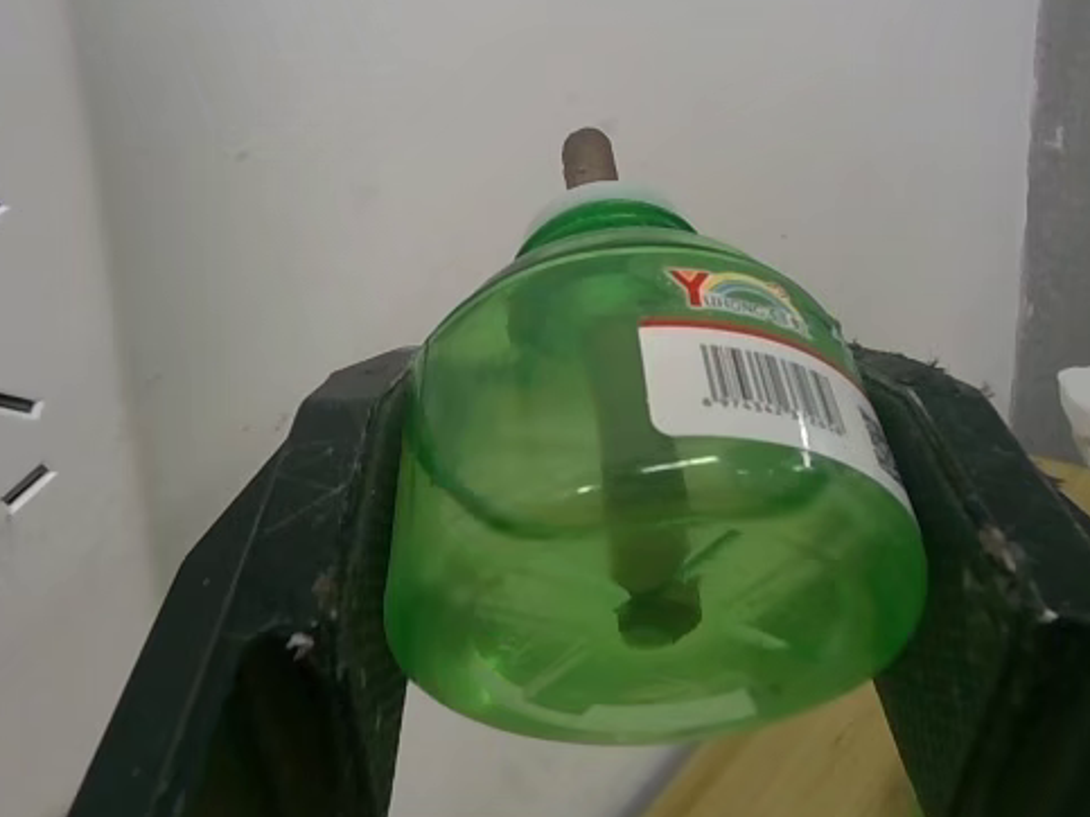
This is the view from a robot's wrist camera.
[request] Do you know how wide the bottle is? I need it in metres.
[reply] 0.048 m
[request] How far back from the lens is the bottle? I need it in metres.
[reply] 0.064 m
